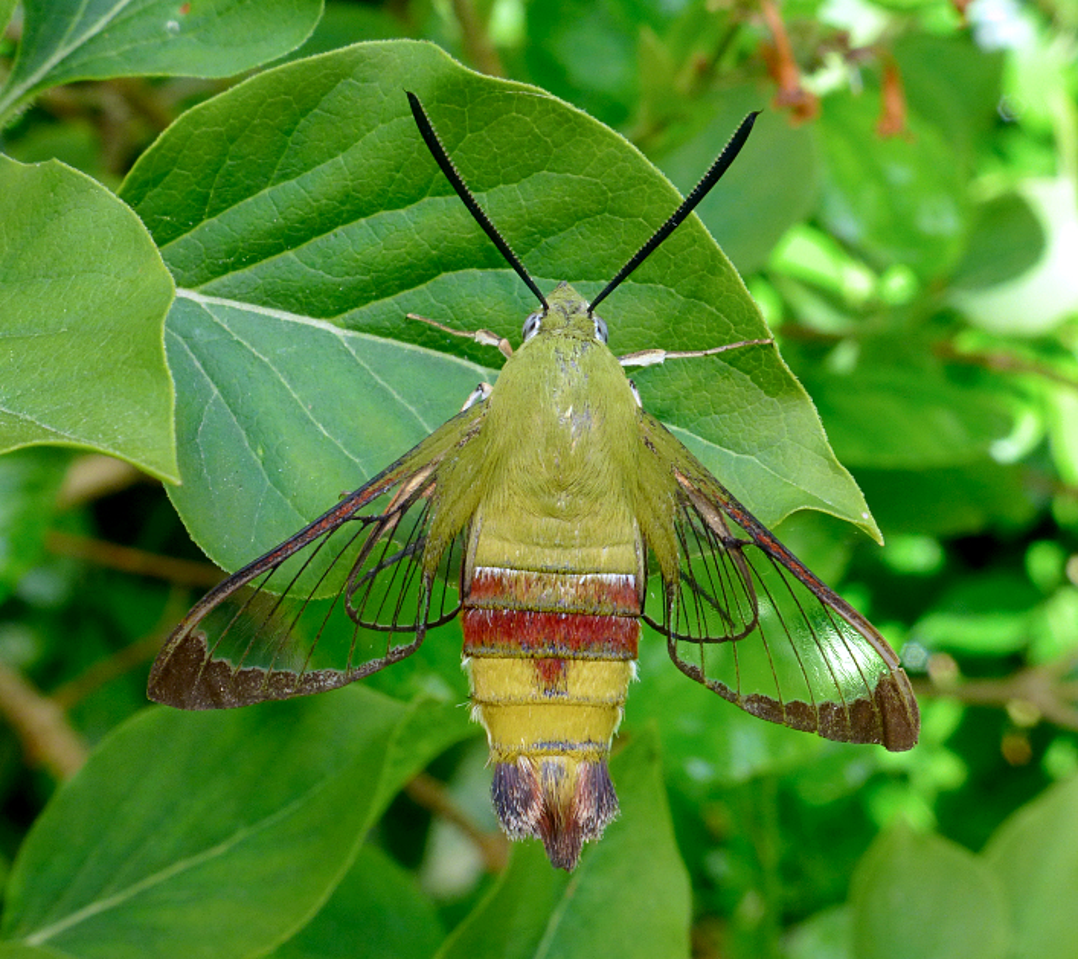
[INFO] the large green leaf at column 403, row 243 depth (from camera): 10.4 cm
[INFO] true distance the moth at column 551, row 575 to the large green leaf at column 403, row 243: 2.4 cm
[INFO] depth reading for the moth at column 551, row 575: 10.6 cm
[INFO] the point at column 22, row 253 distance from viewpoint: 9.4 cm
